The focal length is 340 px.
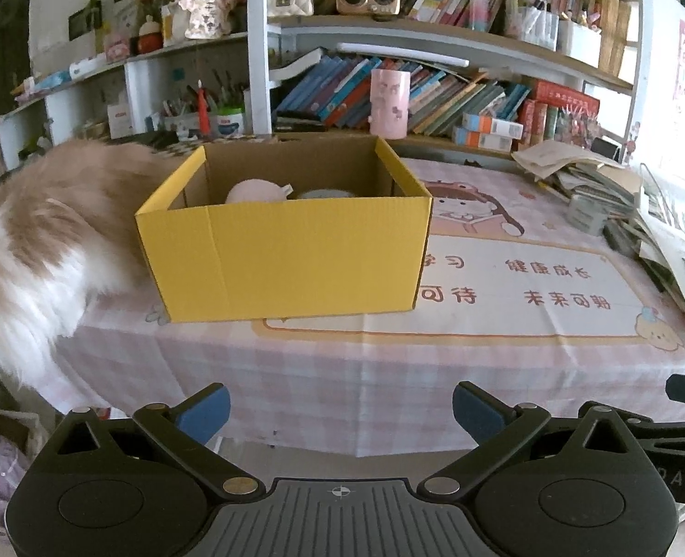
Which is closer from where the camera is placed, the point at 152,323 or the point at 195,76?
the point at 152,323

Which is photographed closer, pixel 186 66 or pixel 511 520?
pixel 511 520

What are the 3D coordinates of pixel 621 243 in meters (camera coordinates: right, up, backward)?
(0.501, 0.072, -0.465)

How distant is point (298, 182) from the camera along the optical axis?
1.473ft

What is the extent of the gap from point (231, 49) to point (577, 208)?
3.255 ft

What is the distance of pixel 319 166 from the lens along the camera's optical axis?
0.440m

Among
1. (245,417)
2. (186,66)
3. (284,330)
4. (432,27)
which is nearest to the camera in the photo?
(284,330)

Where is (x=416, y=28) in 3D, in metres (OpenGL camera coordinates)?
(0.163, 0.562, -0.606)

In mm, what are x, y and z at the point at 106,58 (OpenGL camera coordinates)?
(-685, 663, -672)

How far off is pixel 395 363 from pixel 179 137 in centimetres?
90.4

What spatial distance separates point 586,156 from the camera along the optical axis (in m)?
0.572

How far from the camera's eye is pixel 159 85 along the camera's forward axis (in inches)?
33.98

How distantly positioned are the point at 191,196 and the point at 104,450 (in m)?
0.358

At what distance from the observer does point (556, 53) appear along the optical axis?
0.554 metres

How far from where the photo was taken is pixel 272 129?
777mm

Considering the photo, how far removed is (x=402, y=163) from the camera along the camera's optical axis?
32.6 centimetres

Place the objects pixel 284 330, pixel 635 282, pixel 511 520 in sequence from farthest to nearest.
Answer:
pixel 635 282
pixel 284 330
pixel 511 520

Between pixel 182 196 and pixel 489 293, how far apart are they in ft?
1.153

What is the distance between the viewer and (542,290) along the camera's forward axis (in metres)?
0.364

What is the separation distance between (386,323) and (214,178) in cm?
30.4

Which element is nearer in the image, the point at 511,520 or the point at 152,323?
the point at 511,520

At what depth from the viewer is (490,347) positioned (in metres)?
0.292

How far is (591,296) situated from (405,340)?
0.894 ft
